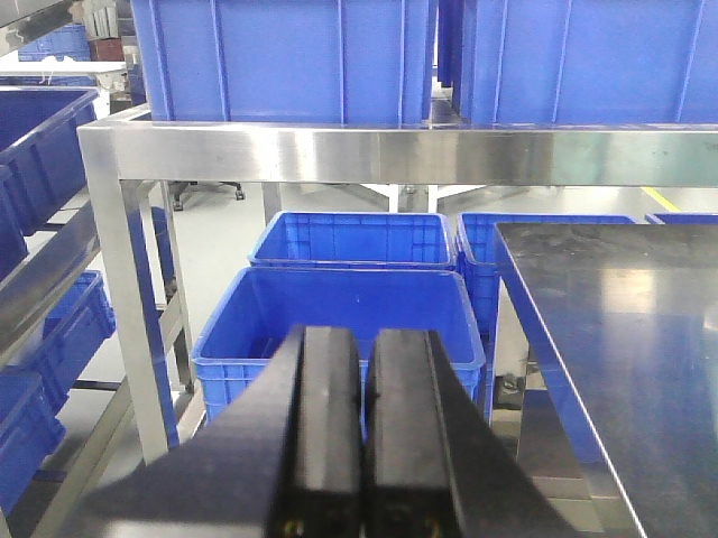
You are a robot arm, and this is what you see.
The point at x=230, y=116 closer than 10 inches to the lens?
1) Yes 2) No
2
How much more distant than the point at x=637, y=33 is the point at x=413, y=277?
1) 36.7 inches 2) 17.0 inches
2
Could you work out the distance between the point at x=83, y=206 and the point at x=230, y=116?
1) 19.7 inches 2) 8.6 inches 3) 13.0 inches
1
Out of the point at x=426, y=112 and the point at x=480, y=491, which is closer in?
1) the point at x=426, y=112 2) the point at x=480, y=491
2
